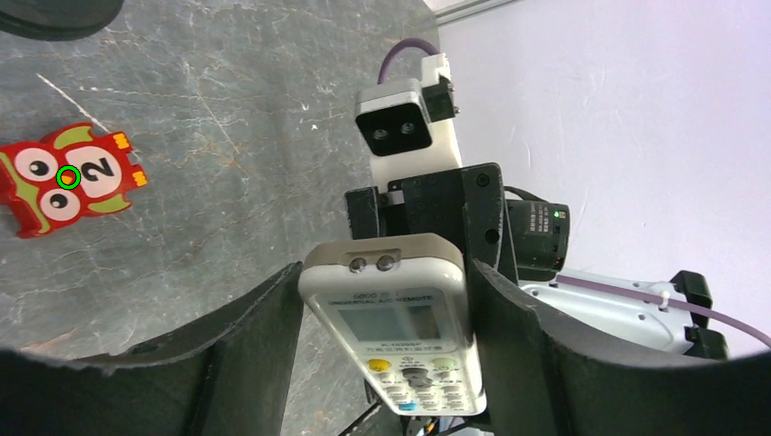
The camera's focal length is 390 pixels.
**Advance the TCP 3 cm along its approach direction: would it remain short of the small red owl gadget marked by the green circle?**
yes

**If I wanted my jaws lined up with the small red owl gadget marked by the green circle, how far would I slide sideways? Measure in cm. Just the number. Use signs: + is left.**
17.8

